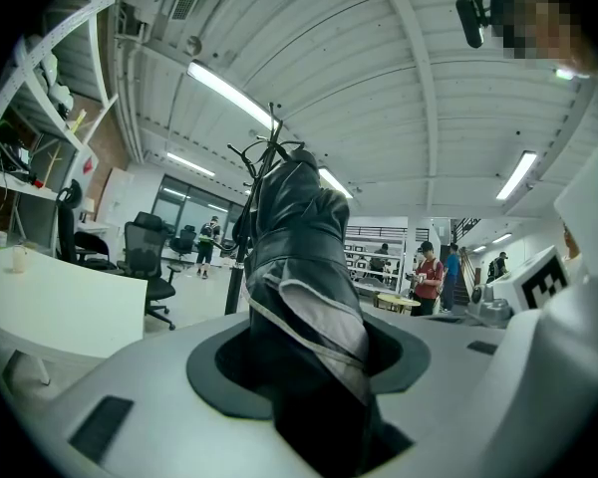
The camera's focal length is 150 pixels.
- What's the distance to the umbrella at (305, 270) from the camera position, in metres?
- 0.080 m.
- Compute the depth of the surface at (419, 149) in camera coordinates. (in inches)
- 66.3 in.
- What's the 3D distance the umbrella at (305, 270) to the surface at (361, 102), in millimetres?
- 2177 mm.
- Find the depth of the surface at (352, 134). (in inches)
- 73.6 in.
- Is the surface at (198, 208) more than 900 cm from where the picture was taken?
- No.
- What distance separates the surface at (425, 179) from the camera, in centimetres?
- 208.1 cm.
